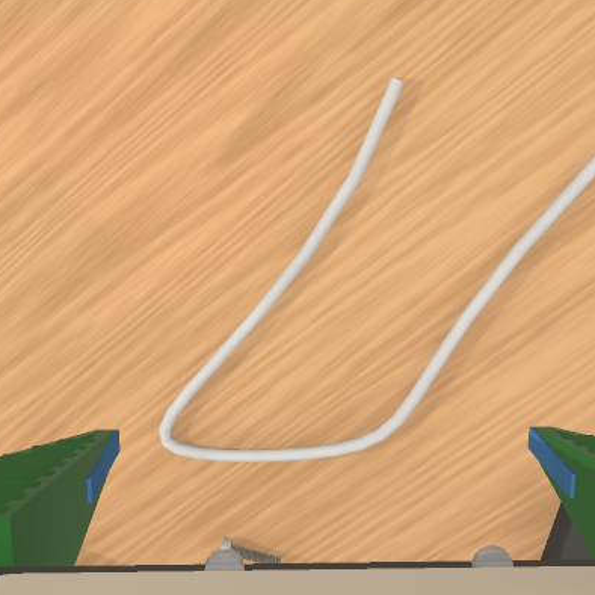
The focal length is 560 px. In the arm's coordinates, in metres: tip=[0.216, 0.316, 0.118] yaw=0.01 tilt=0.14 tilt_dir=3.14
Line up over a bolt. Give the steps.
Bolt: at (251, 553)
Going straight down, the gripper lands at: (342, 296)
Gap right in the image ≈ -0.041 m
Gap up in the image ≈ -0.125 m
Image right, in the arm's axes = (cos(yaw), sin(yaw)) = (cos(0.01), sin(0.01)) = (1.000, 0.010)
Image up, in the arm's axes = (-sin(yaw), cos(yaw)) = (-0.010, 1.000)
Move = gap right · image right + gap up · image up = -0.041 · (1.000, 0.010) + (-0.125) · (-0.010, 1.000) = (-0.040, -0.125) m
New position = tip + move = (0.216, 0.316) + (-0.040, -0.125) = (0.176, 0.191) m
Length of the move = √((-0.040)² + (-0.125)²) = 0.131 m
Lined up before moving (within 0.02 m)? 0.131 ≥ 0.02, so no
